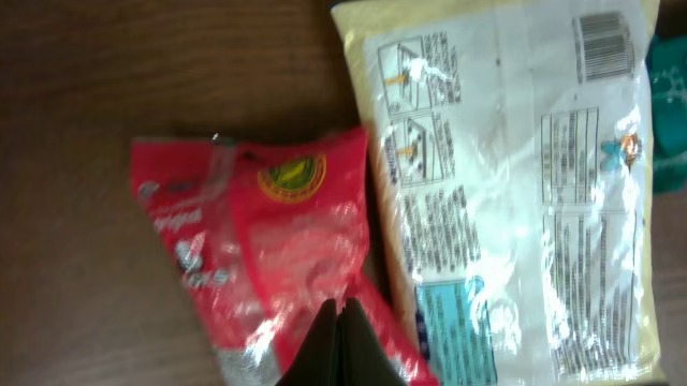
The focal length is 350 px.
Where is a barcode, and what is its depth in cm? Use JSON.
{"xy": [607, 43], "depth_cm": 13.0}
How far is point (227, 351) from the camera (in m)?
0.161
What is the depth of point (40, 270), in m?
0.188
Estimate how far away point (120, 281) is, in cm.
19.1
